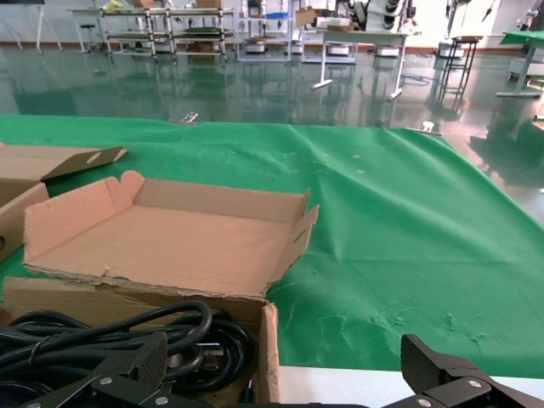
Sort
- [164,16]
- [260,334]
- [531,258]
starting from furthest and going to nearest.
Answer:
[164,16], [531,258], [260,334]

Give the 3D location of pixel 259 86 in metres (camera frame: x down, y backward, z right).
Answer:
(-1.314, -3.664, -0.155)

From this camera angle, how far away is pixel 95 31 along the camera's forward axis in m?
5.13

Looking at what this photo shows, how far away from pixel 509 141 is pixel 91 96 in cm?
391.4

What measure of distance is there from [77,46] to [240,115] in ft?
13.26

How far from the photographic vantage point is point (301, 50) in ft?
15.11

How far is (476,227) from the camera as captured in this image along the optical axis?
0.41m

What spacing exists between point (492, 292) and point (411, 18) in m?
3.15

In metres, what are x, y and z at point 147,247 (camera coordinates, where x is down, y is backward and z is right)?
(0.044, -0.344, -0.131)

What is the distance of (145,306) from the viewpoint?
0.28m

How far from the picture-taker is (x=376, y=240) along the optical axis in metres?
0.39

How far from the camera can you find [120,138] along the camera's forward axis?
0.66m

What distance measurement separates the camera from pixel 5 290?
0.29 m

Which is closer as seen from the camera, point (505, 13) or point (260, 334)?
point (260, 334)

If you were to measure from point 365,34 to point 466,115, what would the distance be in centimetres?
110.7

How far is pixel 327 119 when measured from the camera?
2.87 meters

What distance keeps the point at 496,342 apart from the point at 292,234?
0.667ft

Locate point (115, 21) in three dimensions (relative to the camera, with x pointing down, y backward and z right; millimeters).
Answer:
(-2815, -5040, -2427)

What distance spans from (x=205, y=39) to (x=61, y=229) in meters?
4.94

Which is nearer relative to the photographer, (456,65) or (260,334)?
(260,334)

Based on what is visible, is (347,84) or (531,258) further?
(347,84)

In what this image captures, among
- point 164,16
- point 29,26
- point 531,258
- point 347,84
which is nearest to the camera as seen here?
point 531,258

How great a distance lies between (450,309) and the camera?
301mm
